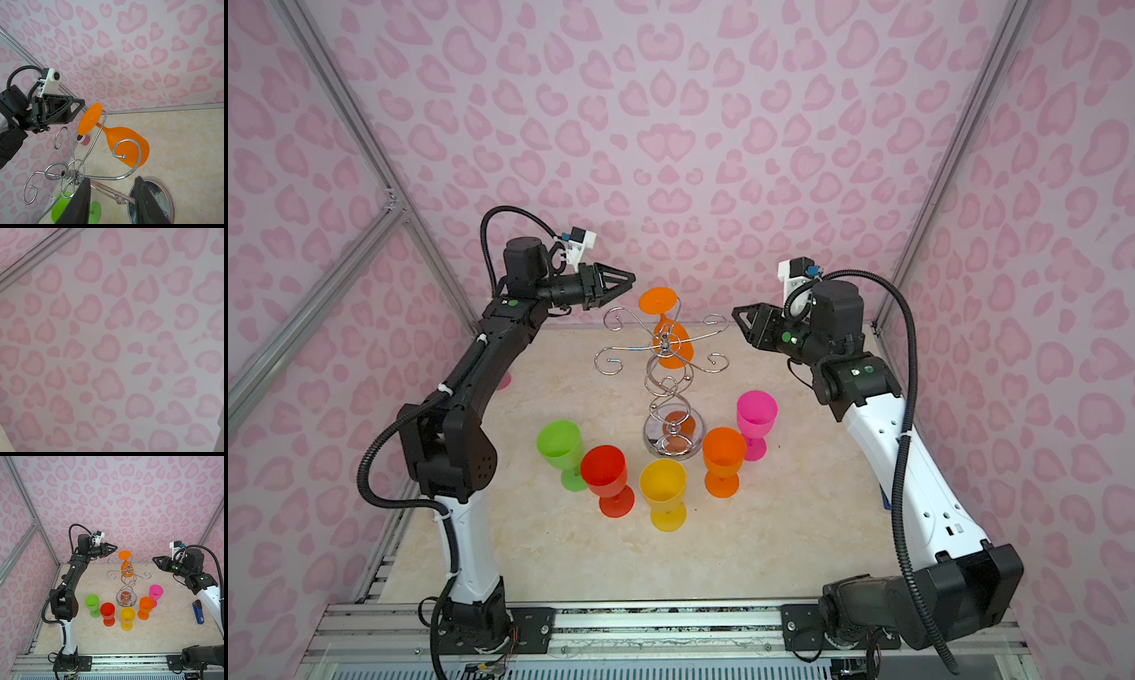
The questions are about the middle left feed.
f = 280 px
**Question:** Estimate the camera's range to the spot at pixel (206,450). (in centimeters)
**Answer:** 82.0 centimeters

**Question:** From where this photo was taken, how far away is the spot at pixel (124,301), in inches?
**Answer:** 30.3 inches

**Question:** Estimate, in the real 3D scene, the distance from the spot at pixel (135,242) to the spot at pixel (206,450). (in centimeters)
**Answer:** 52.7 centimeters

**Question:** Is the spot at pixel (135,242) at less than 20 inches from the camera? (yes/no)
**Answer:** no

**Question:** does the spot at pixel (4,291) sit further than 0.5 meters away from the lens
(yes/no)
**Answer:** yes

